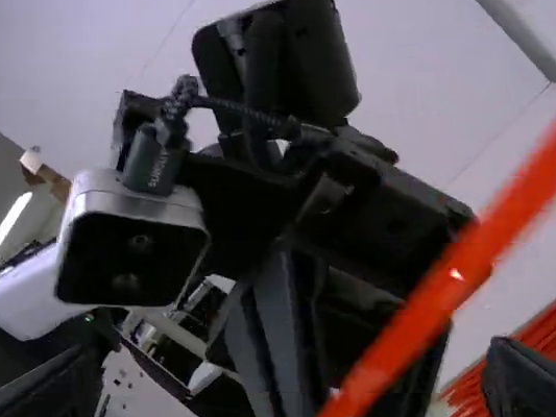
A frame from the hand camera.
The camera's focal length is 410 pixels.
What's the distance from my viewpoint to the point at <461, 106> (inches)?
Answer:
30.3
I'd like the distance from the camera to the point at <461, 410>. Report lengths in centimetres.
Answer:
46.8
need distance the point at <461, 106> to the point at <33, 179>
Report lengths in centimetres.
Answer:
288.2
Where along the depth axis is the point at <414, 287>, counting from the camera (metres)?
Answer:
0.139
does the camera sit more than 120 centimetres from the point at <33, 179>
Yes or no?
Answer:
yes
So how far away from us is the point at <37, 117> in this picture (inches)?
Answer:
31.8
